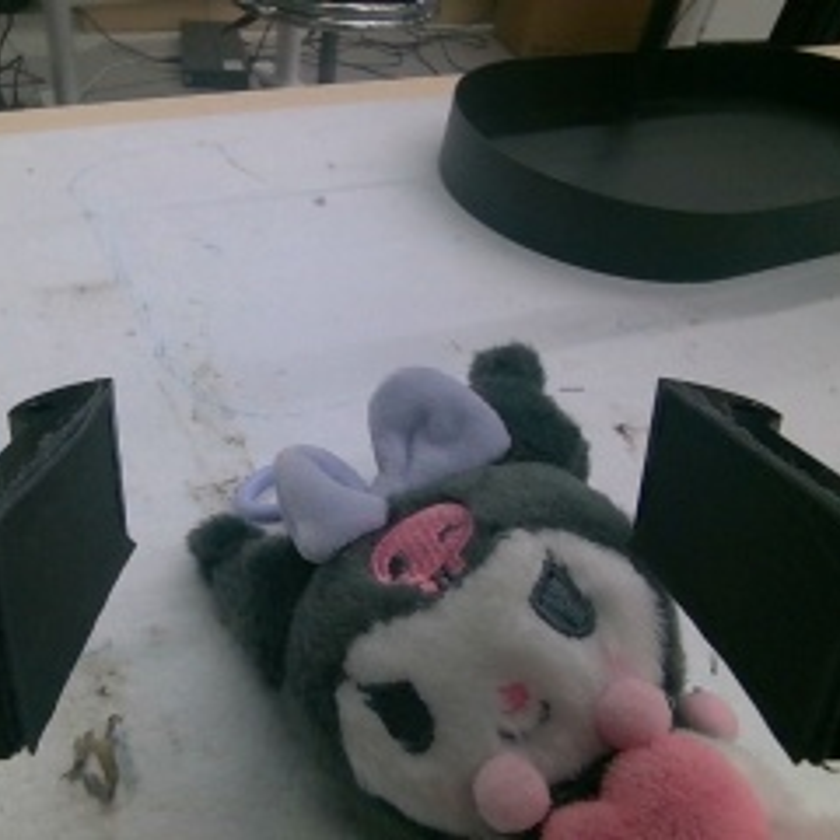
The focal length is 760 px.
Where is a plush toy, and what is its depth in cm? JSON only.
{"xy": [442, 603], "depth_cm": 12.0}
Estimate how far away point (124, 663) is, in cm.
16.0
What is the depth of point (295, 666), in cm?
13.1
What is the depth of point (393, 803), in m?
0.118
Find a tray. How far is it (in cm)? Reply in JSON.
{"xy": [719, 162], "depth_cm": 38.1}
